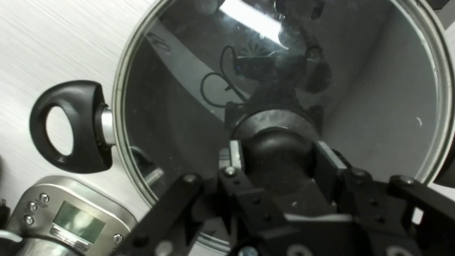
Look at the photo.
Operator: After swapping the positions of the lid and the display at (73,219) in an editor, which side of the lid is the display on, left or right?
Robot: Right
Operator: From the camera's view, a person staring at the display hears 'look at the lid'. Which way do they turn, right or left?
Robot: Right
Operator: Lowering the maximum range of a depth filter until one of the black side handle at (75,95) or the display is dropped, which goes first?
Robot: The display
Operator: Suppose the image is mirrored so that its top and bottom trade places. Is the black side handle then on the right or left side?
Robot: Left
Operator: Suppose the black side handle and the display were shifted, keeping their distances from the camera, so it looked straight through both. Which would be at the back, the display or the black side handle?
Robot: The display
